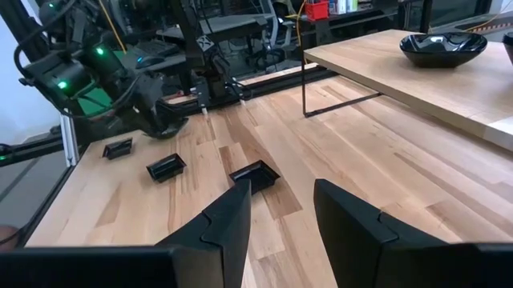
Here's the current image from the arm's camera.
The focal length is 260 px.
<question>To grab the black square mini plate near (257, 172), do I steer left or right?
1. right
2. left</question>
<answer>2. left</answer>
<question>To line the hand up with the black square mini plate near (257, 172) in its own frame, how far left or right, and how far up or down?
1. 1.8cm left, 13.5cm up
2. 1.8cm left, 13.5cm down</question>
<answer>2. 1.8cm left, 13.5cm down</answer>
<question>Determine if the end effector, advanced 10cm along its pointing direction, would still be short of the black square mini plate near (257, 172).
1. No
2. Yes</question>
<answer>2. Yes</answer>
